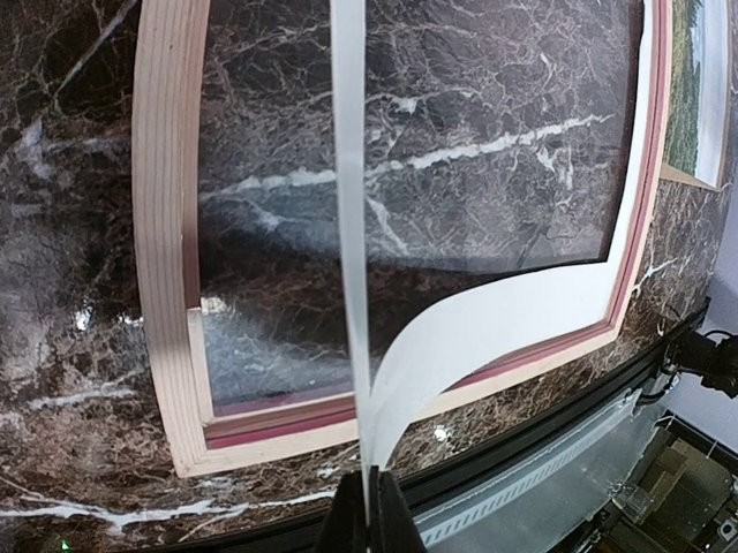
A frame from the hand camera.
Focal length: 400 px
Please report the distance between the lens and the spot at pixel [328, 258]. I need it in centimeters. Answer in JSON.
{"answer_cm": 15.4}

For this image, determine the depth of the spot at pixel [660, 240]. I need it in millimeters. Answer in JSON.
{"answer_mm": 321}

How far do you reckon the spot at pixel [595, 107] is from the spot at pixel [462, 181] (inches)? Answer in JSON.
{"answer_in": 4.9}

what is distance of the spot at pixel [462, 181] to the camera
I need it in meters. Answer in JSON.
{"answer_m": 0.173}

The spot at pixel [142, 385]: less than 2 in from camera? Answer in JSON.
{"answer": false}

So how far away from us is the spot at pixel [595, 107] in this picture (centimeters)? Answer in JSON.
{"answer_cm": 20.3}

